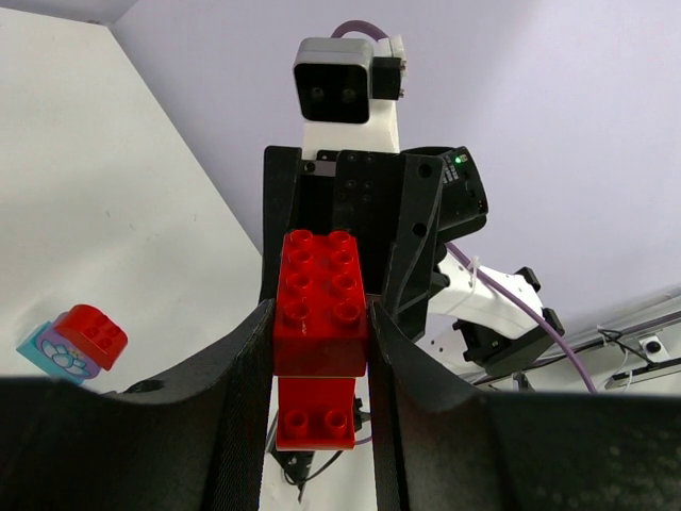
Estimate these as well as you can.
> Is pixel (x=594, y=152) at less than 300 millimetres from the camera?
No
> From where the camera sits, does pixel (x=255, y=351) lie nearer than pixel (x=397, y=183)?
Yes
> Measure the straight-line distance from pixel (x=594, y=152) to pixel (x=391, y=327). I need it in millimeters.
797 millimetres
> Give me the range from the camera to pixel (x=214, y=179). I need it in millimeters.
Its depth is about 855 millimetres.
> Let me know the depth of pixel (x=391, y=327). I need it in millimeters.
Its depth is about 116 millimetres.
